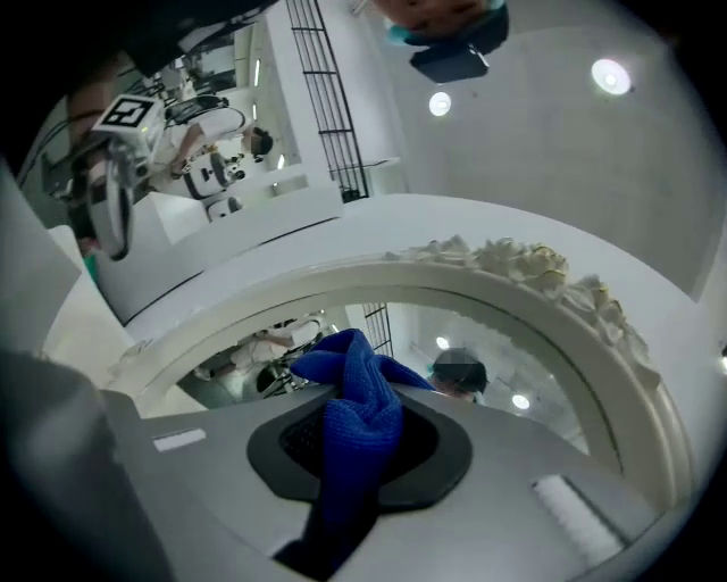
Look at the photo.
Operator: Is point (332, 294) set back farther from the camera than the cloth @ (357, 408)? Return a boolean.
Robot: True
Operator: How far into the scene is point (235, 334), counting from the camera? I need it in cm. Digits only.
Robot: 25.1
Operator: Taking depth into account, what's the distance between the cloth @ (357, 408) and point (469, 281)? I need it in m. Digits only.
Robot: 0.168
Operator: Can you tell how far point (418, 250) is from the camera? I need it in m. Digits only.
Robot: 0.216
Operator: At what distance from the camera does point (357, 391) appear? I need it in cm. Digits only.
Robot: 8.0
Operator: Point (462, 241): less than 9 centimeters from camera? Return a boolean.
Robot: False
